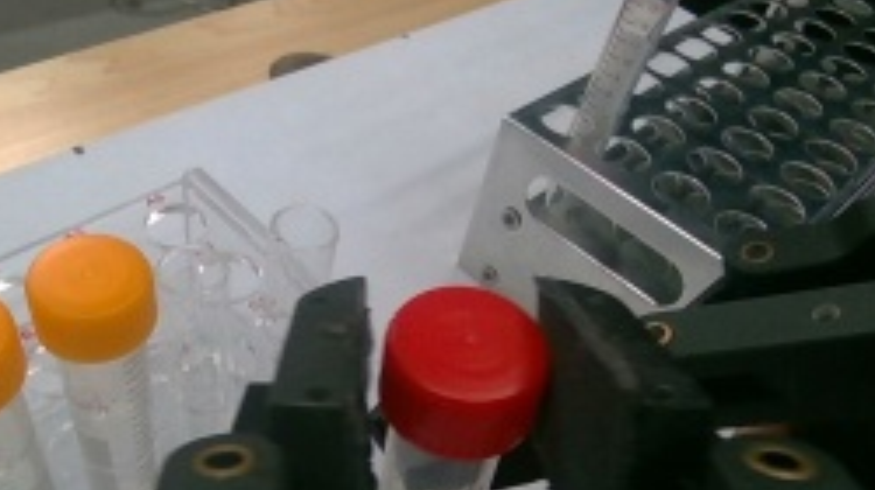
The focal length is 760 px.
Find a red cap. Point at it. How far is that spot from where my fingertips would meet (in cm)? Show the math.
Where the fingertips would meet: pixel (438, 383), depth ≈ 11.4 cm
Red cap: pixel (463, 372), depth ≈ 9.6 cm
Ahead = object depth − fingertip depth = 9.6 − 11.4 = -1.8 cm
Right of the fingertips ≈ 0.2 cm
Down from the fingertips ≈ -0.2 cm
Straight-line distance = √(ahead² + right² + down²) = √((-1.8)² + 0.2² + (-0.2)²) = 1.8 cm
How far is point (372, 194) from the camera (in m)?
0.341
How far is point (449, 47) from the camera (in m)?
0.434
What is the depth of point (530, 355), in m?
0.099
